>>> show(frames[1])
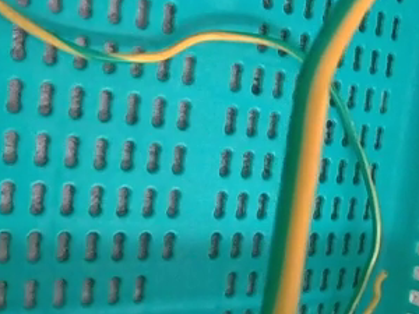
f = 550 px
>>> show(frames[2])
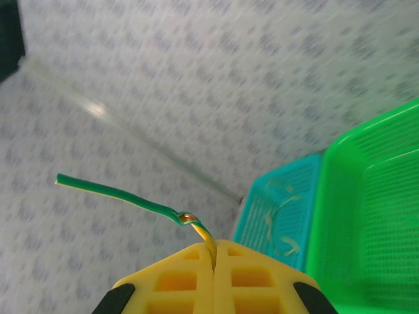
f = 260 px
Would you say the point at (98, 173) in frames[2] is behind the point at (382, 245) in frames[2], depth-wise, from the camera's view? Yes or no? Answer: Yes
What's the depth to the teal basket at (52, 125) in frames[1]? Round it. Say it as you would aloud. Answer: Seventeen centimetres
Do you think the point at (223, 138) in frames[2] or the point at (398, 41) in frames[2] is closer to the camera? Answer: The point at (398, 41) in frames[2]
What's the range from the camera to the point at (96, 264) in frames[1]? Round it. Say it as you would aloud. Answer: Eighteen centimetres
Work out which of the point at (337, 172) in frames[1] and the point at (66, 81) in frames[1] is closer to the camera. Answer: The point at (66, 81) in frames[1]
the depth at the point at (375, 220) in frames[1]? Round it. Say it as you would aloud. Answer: Twenty-three centimetres
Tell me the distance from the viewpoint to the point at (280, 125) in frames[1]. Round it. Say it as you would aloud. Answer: Twenty centimetres
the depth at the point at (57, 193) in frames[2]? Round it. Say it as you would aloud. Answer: Seventy-nine centimetres
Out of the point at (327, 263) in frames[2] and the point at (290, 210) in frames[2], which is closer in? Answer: The point at (327, 263) in frames[2]
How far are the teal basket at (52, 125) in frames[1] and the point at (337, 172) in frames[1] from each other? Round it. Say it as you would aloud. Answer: Eleven centimetres
